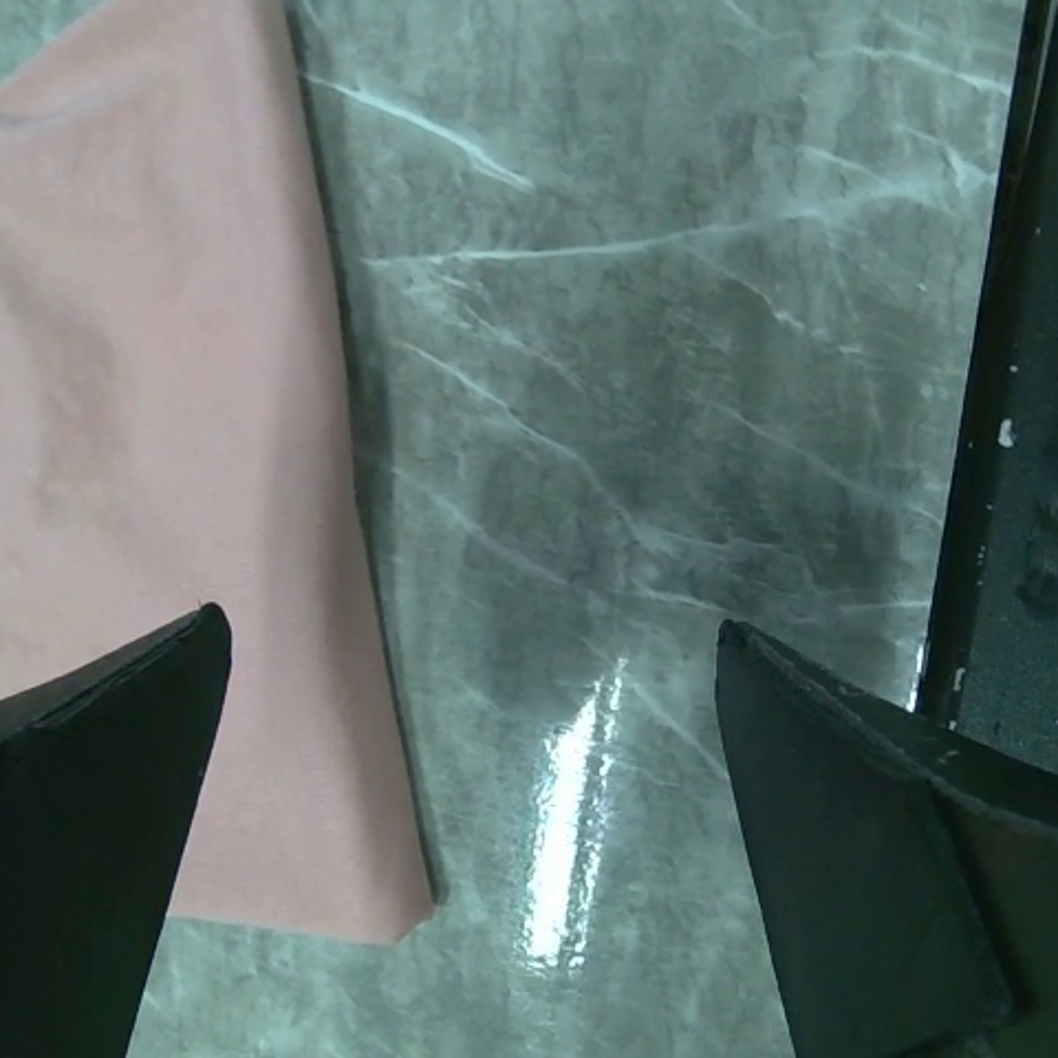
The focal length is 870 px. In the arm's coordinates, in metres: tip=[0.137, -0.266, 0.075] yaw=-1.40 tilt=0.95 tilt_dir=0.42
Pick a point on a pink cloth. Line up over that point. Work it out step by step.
Pink cloth: pixel (78, 430)
Spot straight below the gripper: (568, 615)
Error right in the image ≈ -0.133 m
Error up in the image ≈ 0.047 m
Image right, in the arm's axes = (cos(yaw), sin(yaw)) = (cos(-1.40), sin(-1.40)) = (0.170, -0.985)
Image up, in the arm's axes = (-sin(yaw), cos(yaw)) = (0.985, 0.170)
Move = error right × image right + error up × image up = -0.133 × (0.170, -0.985) + 0.047 × (0.985, 0.170) = (0.024, 0.139) m
Goal = tip + move = (0.137, -0.266) + (0.024, 0.139) = (0.161, -0.127) m
Length of the move = √(0.024² + 0.139²) = 0.141 m
Already lined up (within 0.02 m)? 0.141 ≥ 0.02, so no
